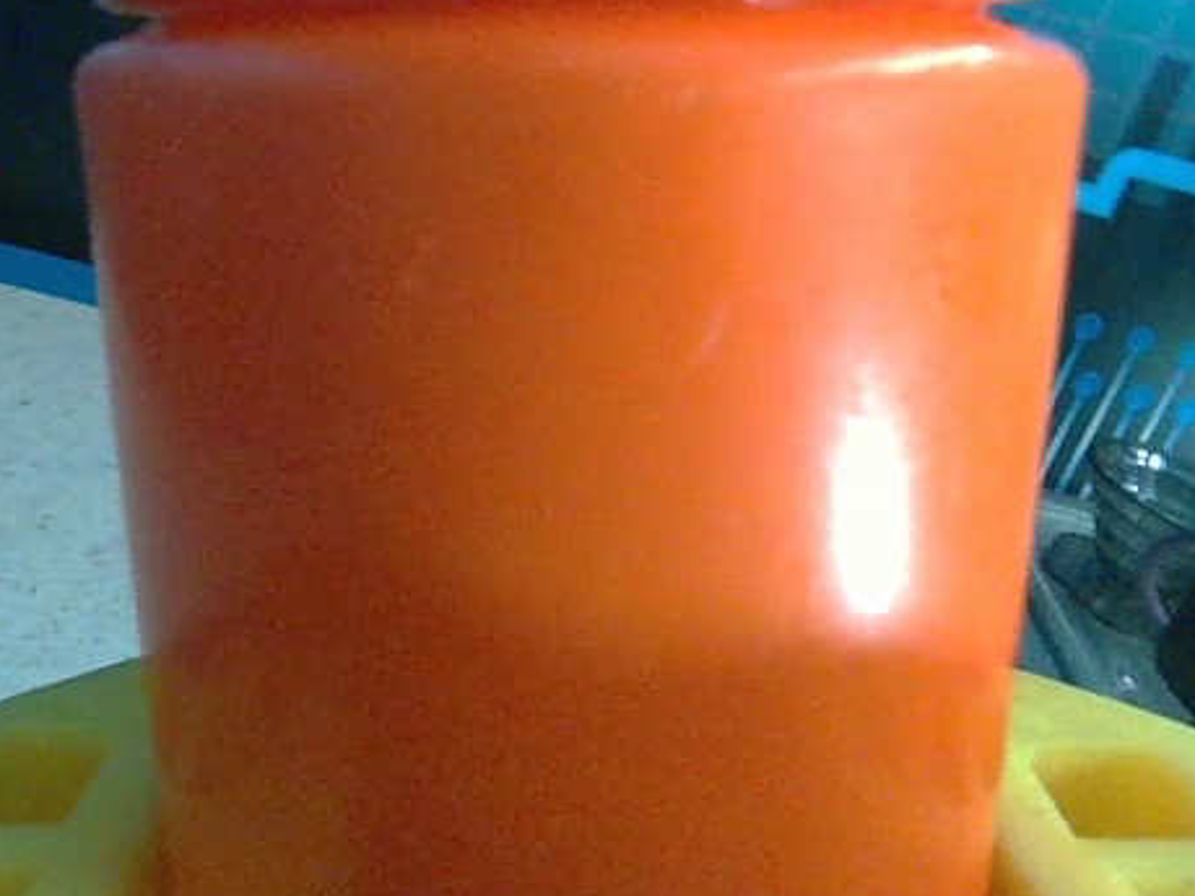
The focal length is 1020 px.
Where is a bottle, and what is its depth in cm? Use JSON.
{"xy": [585, 479], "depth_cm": 4.7}
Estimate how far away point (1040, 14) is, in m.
0.58
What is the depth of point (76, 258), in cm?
68.6
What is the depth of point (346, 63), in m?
0.04
